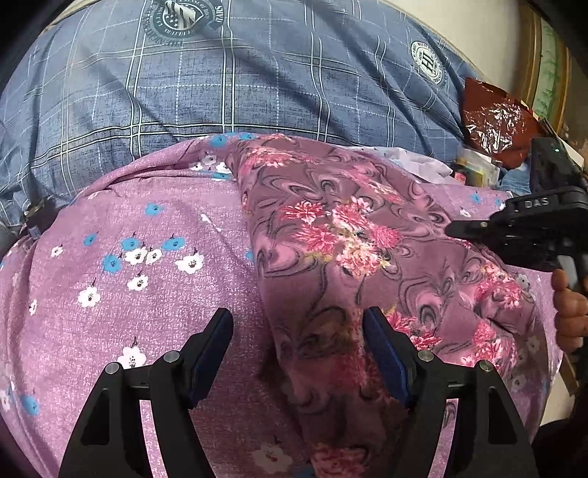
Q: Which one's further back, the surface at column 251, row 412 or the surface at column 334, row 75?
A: The more distant is the surface at column 334, row 75.
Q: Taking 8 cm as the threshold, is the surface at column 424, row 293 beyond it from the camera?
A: Yes
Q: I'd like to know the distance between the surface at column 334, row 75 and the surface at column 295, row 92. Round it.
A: About 9 cm apart.
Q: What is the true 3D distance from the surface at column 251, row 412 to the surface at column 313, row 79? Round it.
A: I'd say 42 cm.
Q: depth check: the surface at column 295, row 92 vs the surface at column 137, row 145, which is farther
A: The surface at column 295, row 92 is further away.
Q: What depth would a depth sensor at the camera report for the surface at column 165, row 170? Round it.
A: Around 26 cm.
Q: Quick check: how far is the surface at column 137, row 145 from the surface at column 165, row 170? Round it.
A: Looks like 7 cm.
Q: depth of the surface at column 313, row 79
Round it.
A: I'd estimate 30 cm.
